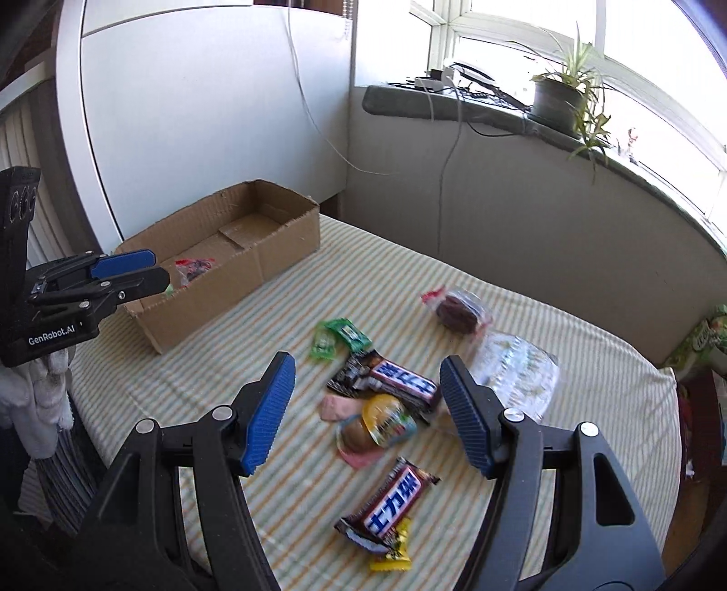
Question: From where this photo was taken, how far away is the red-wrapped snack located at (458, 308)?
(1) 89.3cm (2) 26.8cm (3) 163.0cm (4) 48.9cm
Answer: 2

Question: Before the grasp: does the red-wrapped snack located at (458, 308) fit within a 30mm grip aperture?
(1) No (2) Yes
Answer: 1

